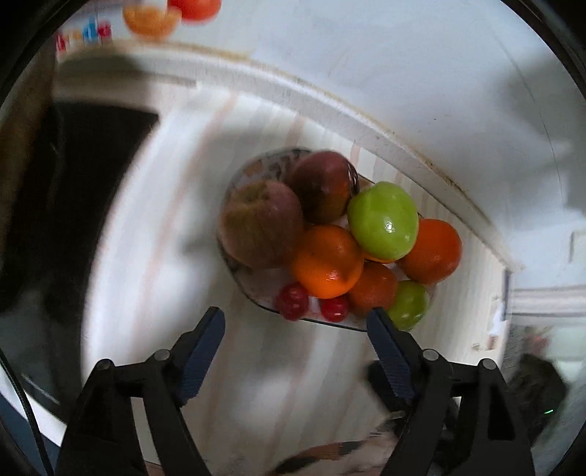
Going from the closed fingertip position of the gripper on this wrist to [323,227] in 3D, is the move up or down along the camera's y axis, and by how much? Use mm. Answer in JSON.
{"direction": "up", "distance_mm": 53}

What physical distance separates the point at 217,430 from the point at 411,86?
41.7 cm

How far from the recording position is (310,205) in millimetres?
177

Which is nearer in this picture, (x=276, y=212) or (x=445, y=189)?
(x=276, y=212)

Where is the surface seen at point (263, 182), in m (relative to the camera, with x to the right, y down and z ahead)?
(-0.022, -0.048, 0.156)

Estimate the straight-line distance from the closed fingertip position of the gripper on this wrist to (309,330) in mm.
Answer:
107

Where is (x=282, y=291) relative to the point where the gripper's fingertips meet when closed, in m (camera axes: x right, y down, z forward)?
(-0.009, 0.000, 0.053)

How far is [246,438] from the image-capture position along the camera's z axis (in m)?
0.18

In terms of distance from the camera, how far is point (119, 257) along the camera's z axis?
164 millimetres

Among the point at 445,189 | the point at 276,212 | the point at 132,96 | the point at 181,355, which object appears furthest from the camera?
the point at 445,189

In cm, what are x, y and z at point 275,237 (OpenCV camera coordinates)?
(-1.3, -0.8, 14.8)

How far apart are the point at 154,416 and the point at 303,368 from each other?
0.658 feet

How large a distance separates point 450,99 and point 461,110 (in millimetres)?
19

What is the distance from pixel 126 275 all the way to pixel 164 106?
19.0 cm

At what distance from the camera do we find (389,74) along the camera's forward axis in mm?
155

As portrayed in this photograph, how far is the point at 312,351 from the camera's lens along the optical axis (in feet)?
0.73

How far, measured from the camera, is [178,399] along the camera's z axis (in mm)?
55

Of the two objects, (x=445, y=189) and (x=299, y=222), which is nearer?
(x=299, y=222)

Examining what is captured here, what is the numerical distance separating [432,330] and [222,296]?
31.8 cm

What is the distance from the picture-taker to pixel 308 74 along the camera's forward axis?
18.7 centimetres

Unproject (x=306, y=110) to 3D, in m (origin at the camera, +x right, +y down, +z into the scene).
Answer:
(0.014, -0.165, 0.229)

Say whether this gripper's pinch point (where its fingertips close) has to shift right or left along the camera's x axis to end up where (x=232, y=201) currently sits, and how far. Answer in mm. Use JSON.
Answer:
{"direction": "left", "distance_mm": 46}

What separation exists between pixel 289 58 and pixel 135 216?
0.725ft

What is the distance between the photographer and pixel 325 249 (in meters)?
0.18

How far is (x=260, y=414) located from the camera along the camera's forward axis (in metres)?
0.19

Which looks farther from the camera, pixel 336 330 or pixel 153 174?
pixel 336 330

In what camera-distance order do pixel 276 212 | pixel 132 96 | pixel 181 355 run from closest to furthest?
pixel 181 355 < pixel 276 212 < pixel 132 96
